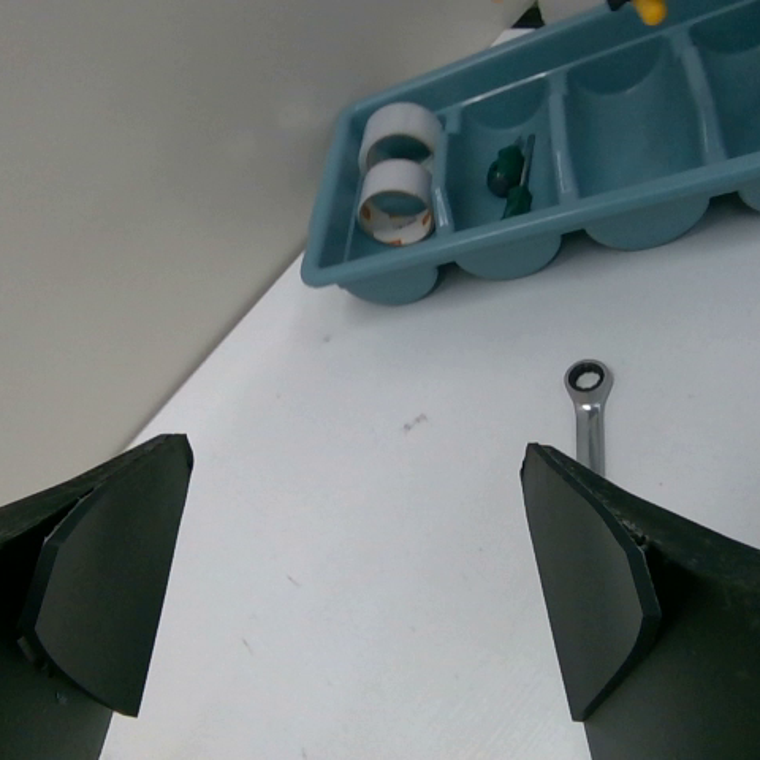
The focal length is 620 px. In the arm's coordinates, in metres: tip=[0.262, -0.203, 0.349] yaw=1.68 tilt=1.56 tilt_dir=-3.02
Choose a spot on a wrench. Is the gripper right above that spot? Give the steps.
Wrench: pixel (589, 379)
Going straight down, the gripper lands at: (599, 715)
Offset right in the image ≈ 0.044 m
Offset up in the image ≈ 0.246 m
Image right, in the arm's axes = (cos(yaw), sin(yaw)) = (cos(1.68), sin(1.68)) = (-0.109, 0.994)
Image up, in the arm's axes = (-sin(yaw), cos(yaw)) = (-0.994, -0.109)
Move = offset right × image right + offset up × image up = 0.044 × (-0.109, 0.994) + 0.246 × (-0.994, -0.109) = (-0.249, 0.017) m
Target = tip + move = (0.262, -0.203) + (-0.249, 0.017) = (0.013, -0.186) m
Distance to move = √((-0.249)² + 0.017²) = 0.250 m
Lined up (within 0.02 m)? 0.250 ≥ 0.02, so no
